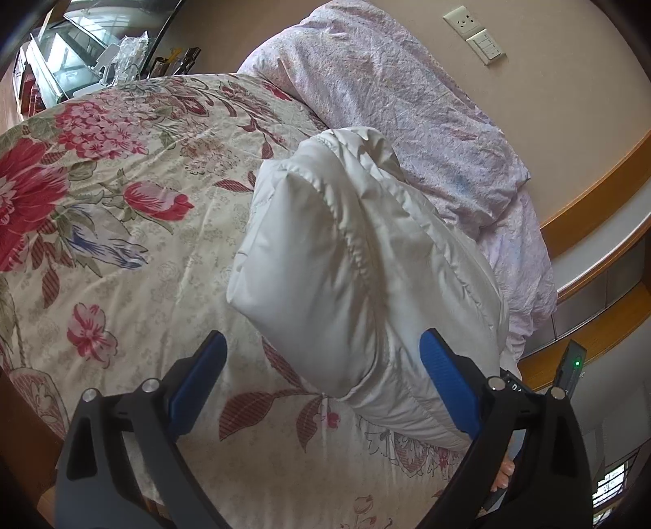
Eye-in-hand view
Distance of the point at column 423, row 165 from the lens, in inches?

17.4 inches

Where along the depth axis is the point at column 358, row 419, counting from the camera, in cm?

15.1 centimetres

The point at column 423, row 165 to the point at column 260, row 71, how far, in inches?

14.6 inches

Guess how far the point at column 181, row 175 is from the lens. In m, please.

0.145 metres

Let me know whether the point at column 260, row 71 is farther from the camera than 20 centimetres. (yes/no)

yes

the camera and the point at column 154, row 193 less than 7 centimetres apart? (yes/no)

no

